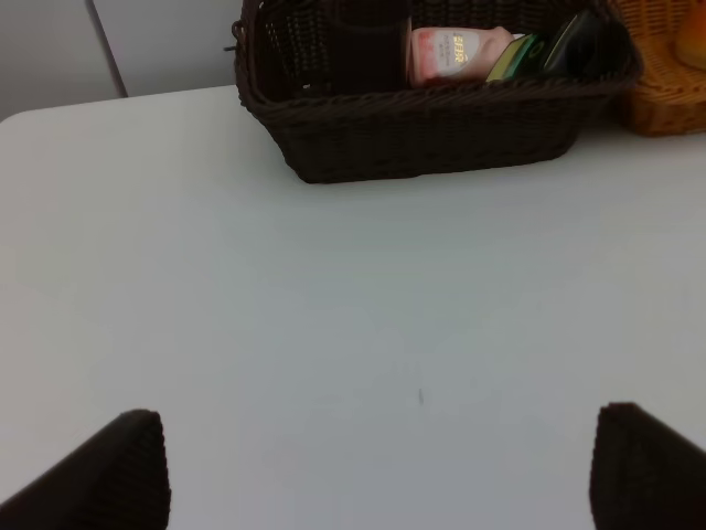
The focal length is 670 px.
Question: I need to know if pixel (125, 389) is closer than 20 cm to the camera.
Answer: nope

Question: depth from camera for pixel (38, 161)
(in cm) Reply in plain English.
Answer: 49.4 cm.

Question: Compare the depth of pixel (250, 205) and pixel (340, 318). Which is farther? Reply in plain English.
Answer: The farther one is pixel (250, 205).

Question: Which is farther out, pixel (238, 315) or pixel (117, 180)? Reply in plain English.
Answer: Probably pixel (117, 180).

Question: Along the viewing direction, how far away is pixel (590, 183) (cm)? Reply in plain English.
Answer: Roughly 46.1 cm from the viewpoint.

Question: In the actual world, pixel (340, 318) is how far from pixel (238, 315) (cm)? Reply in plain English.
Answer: approx 6.0 cm

